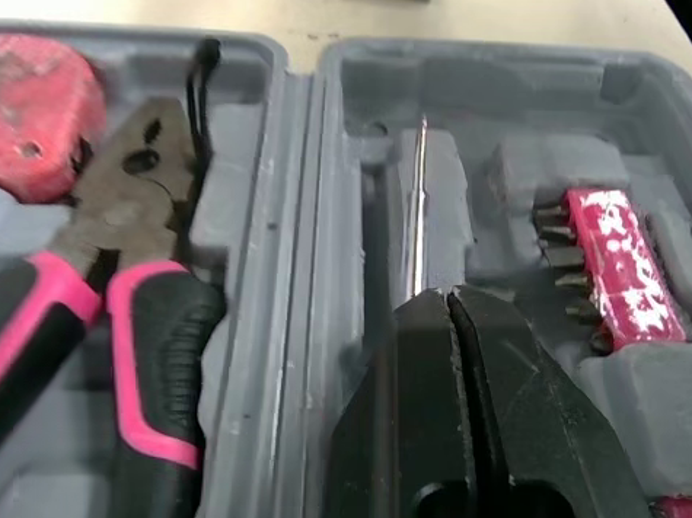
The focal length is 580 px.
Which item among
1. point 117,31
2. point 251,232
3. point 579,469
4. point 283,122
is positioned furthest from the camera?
point 117,31

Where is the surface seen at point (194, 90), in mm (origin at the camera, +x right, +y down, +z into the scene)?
(-33, -38, 131)

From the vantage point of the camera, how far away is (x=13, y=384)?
10.8cm

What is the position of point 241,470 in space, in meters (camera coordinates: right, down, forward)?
(-0.017, 0.035, 0.096)

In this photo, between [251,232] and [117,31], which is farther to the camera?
[117,31]

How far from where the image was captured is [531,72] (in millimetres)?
173

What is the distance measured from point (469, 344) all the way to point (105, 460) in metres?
0.075

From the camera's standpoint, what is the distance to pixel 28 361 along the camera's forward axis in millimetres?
110

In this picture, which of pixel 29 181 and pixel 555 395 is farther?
pixel 29 181

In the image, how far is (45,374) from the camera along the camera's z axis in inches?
4.52

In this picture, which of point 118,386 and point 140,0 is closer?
point 118,386

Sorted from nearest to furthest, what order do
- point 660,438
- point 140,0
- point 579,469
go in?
point 579,469 < point 660,438 < point 140,0

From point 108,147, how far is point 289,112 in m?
0.045

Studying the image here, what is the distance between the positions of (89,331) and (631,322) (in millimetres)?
115

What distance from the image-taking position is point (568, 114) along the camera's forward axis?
18.0 centimetres

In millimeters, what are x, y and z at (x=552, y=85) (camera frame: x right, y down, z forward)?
(65, -55, 175)

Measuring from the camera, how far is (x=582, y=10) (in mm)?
243

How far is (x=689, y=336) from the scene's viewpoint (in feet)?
0.373

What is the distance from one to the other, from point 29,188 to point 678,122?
0.176 m

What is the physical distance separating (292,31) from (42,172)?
0.389 ft

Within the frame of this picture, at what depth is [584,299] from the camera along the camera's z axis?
126 mm

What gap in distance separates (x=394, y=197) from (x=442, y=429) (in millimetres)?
85

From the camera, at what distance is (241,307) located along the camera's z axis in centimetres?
11.5
